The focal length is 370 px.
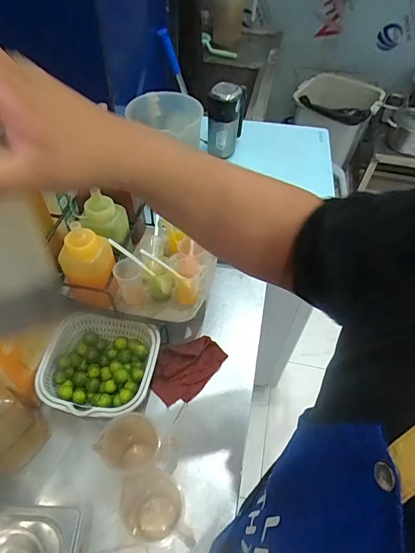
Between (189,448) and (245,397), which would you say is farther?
(245,397)

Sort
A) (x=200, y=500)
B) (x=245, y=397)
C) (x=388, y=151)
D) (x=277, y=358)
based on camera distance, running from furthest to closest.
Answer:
1. (x=388, y=151)
2. (x=277, y=358)
3. (x=245, y=397)
4. (x=200, y=500)

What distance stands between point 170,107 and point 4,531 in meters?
0.887

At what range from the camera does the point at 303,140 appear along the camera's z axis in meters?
1.227

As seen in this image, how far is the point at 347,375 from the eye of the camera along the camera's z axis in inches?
12.60

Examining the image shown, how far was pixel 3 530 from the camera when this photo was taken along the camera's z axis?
47.1cm

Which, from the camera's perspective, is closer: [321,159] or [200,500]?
[200,500]

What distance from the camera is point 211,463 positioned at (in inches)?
25.32

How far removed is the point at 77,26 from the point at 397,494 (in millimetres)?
1116

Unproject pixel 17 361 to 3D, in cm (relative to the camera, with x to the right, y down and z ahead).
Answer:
(-31.8, 14.2, 59.7)

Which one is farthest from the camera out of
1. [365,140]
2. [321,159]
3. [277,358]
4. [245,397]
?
[365,140]

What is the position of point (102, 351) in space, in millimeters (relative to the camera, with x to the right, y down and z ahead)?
(-215, 156, 740)

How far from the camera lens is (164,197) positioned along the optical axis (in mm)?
340

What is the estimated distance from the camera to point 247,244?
395 millimetres

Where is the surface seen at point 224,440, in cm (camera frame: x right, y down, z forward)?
(3.2, 31.2, 67.8)

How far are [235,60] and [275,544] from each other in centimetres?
188.8

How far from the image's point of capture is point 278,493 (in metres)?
0.326

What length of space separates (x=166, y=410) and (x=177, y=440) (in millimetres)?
61

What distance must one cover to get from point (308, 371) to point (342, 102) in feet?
5.060

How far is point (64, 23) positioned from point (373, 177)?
1.865 meters

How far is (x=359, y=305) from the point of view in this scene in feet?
1.053

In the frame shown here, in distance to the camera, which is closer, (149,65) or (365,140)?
(149,65)

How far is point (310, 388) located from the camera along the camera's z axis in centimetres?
156.3
